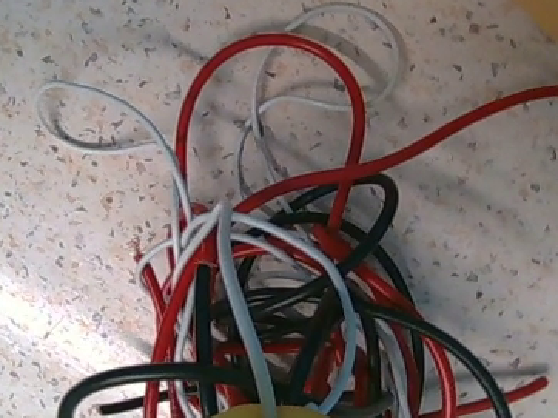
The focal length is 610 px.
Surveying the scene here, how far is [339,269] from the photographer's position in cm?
15.5

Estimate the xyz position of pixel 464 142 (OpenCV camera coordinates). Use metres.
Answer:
(0.053, -0.019, 0.175)

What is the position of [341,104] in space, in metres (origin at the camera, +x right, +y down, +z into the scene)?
(0.018, -0.030, 0.176)

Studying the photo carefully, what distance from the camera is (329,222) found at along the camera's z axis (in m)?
0.17

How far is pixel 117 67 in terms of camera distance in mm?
179

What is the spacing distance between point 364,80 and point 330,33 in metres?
0.02

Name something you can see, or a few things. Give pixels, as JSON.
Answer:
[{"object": "cables", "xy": [278, 255]}]

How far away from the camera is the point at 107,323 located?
190 mm

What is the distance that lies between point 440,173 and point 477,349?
0.179ft

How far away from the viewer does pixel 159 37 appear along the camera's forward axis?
0.18 m

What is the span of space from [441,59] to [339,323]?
81mm

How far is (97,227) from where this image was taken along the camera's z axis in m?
0.19

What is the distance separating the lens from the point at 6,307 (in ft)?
0.63

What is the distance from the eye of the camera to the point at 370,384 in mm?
155

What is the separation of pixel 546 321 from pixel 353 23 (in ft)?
0.34
